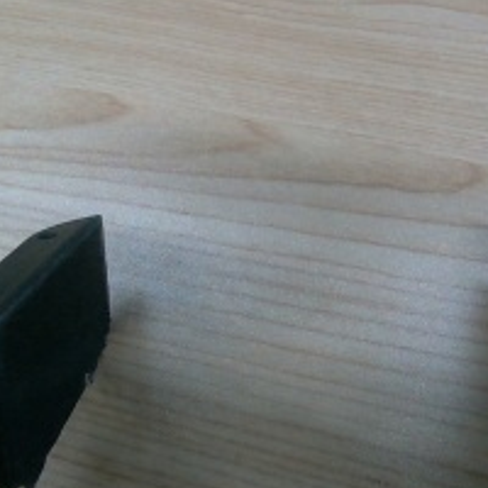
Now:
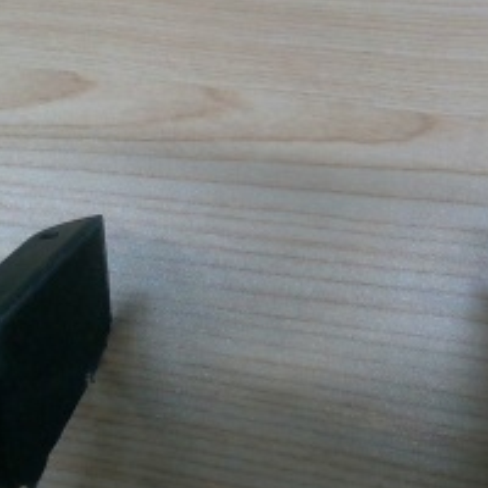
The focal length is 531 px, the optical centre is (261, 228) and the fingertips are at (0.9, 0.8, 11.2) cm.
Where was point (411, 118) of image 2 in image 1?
[460, 167]
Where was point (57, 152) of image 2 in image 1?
[89, 179]
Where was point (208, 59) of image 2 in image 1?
[250, 90]
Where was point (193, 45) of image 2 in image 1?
[236, 73]
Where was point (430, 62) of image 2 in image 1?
[484, 107]
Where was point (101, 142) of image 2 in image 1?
[134, 172]
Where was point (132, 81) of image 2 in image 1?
[171, 108]
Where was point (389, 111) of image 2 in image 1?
[437, 158]
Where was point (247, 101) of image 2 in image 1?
[288, 137]
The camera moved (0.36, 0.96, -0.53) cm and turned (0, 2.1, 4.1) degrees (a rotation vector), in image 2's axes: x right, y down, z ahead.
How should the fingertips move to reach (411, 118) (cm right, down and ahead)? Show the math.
In image 1: (460, 167)
Lens distortion: small
Without the rotation = (460, 167) rotated by (0, -2.1, -4.1) degrees = (433, 155)
Shift in y = 155 - 118 = 37 px
Pixels from centre = 155 - 228 = -73 px
Depth = (focal length * move down - pixels from centre * move ahead) / shift = (531 * 0.96 - (-73) * (-0.53)) / 37 = (509.76 - 38.69) / 37 = 471.07 / 37 = 12.7 cm
Right of the camera = (x - centre x) * depth / focal length = (411 - 261) * 12.7 / 531 = 3.6 cm
Down from the camera = (y - centre y) * depth / focal length = (118 - 228) * 12.7 / 531 = -2.6 cm
From the fingertips = (right, down, depth) - fingertips = (3.6, -2.6, 12.7) - (0.9, 0.8, 11.2) = (2.7, -3.4, 1.5) cm
Is that point where the fingertips would close? no
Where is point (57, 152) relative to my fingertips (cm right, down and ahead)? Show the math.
In image 1: (89, 179)
Lens distortion: small
Without the rotation = (89, 179) rotated by (0, -2.1, -4.1) degrees = (64, 192)
Shift in y = 192 - 152 = 40 px
Pixels from centre = 192 - 228 = -36 px
Depth = (focal length * move down - pixels from centre * move ahead) / shift = (531 * 0.96 - (-36) * (-0.53)) / 40 = (509.76 - 19.08) / 40 = 490.68 / 40 = 12.3 cm
Right of the camera = (x - centre x) * depth / focal length = (57 - 261) * 12.3 / 531 = -4.7 cm
Down from the camera = (y - centre y) * depth / focal length = (152 - 228) * 12.3 / 531 = -1.8 cm
From the fingertips = (right, down, depth) - fingertips = (-4.7, -1.8, 12.3) - (0.9, 0.8, 11.2) = (-5.6, -2.6, 1.1) cm
Is that point where the fingertips would close? no
